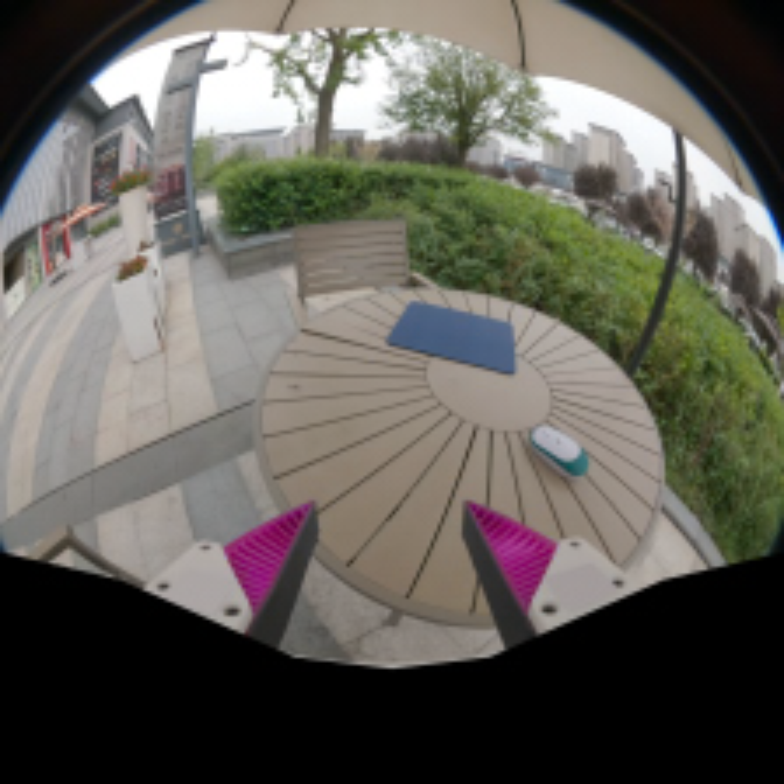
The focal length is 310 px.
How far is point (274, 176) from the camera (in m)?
2.461
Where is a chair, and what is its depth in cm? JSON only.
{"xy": [351, 257], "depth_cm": 112.7}
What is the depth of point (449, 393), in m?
0.496
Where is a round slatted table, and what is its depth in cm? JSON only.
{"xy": [369, 439], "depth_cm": 41.3}
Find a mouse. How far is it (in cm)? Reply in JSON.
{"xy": [561, 446], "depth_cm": 38.5}
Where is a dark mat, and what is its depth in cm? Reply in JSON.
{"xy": [453, 337], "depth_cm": 62.5}
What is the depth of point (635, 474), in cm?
37.4
